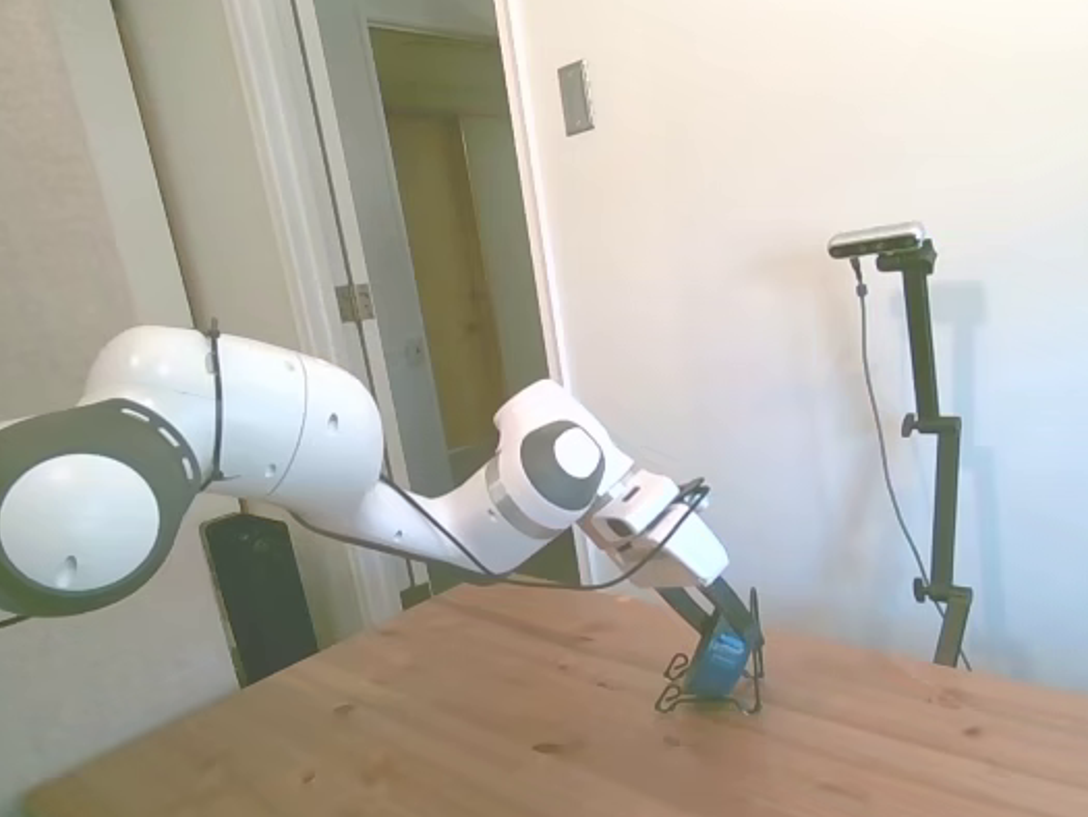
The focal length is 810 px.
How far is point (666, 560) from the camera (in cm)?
79.7
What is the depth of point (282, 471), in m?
0.548
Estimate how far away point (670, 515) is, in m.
0.770
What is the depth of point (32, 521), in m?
0.386
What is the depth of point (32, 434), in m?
0.399
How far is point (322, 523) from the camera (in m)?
0.631
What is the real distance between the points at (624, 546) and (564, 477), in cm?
14.4
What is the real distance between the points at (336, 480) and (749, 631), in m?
0.441
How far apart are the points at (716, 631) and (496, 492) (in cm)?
32.3
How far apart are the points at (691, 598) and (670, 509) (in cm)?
16.5
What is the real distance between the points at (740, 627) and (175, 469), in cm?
54.1
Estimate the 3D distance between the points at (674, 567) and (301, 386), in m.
0.394
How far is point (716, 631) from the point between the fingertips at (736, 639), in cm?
4.1
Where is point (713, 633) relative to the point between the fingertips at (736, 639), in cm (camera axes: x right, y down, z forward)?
-2.0, 0.0, 3.6
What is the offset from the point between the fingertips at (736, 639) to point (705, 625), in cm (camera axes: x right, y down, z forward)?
-2.9, -0.9, 3.4
